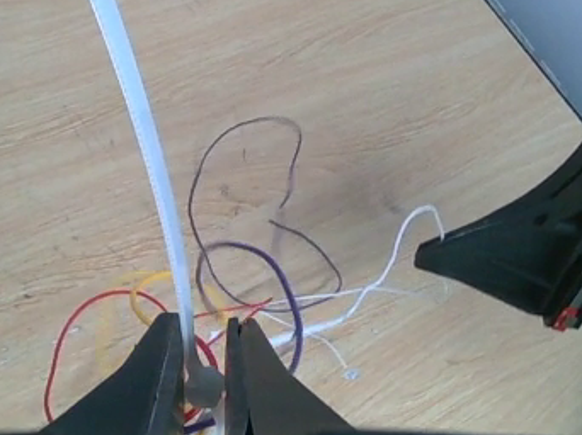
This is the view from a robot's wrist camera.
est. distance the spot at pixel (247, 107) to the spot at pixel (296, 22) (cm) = 13
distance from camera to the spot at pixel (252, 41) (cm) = 66
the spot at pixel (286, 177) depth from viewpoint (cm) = 60
